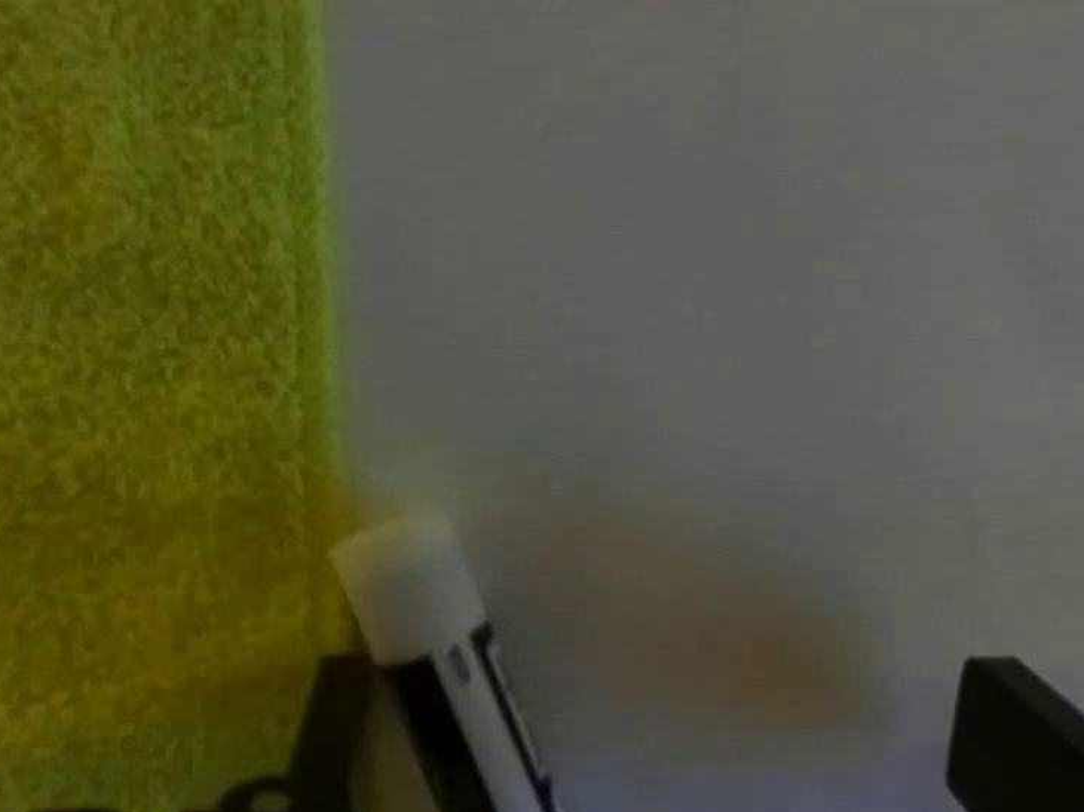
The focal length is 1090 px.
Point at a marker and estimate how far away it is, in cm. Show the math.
Location: (413, 591)
Edges: (422, 764), (524, 724)
Size in the image = sqrt((524 - 422)^2 + (764 - 724)^2) = 110 px
True size: about 1.7 cm
Depth = focal length * true size / size in the image = 1090 * 1.7 / 110 = 16.8 cm
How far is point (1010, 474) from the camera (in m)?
0.16
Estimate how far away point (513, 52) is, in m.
0.16
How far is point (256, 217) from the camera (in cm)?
16.0
